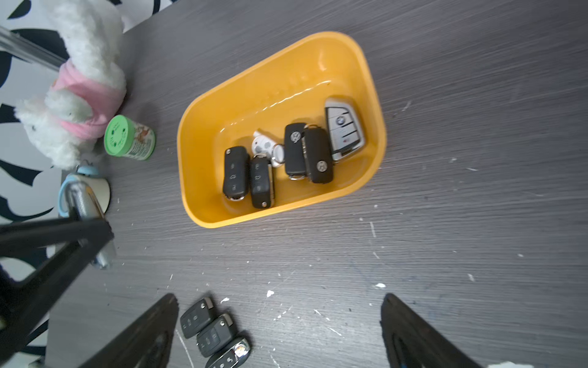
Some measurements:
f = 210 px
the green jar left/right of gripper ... Left
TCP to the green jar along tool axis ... 287 millimetres
